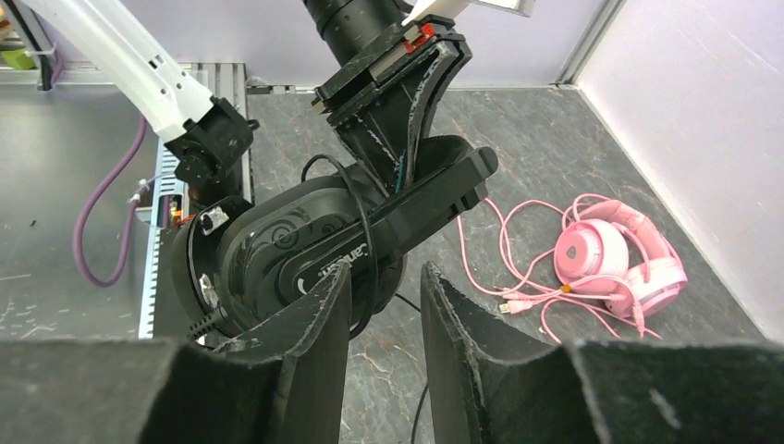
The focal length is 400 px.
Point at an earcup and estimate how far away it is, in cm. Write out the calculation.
Location: (657, 291)
Edge pixels: (612, 311), (680, 266)
Apparent size = sqrt((680 - 612)**2 + (311 - 266)**2) = 82 px
Physical size ~ 9.9 cm
Distance = focal length * physical size / apparent size = 400 * 9.9 / 82 = 48.3 cm
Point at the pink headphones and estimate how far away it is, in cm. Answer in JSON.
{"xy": [592, 252], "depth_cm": 51.3}
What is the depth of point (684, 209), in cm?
70.6
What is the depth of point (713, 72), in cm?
64.7
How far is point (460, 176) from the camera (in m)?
0.180
